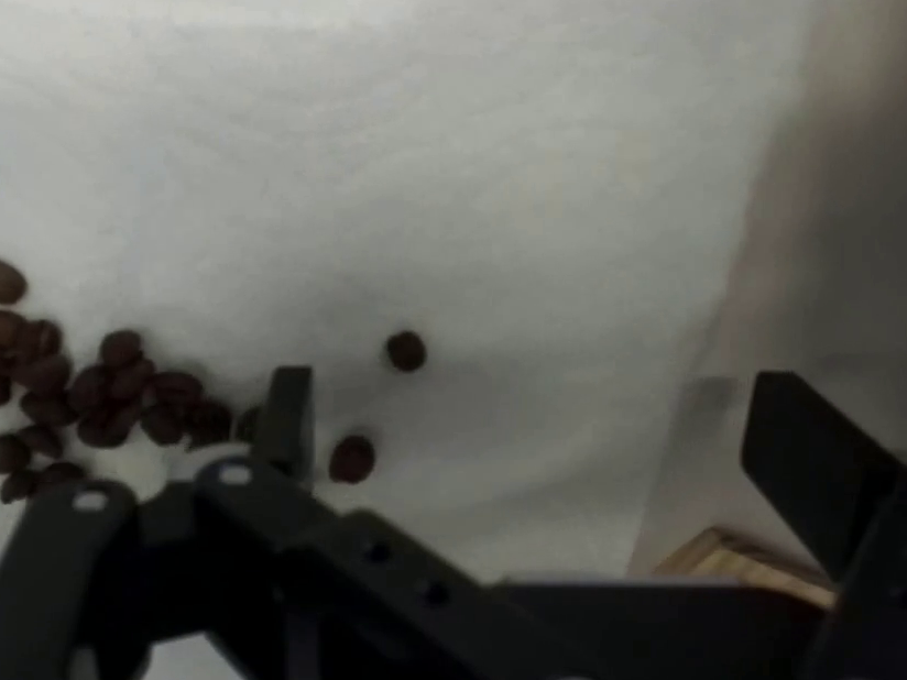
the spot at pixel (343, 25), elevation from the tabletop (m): 0.000
